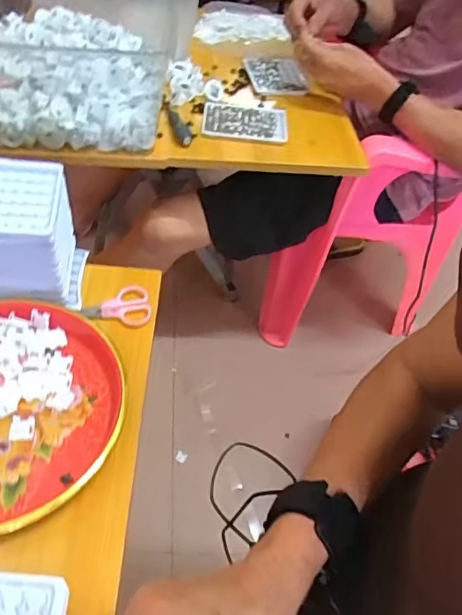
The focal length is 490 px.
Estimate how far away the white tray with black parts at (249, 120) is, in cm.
77.1
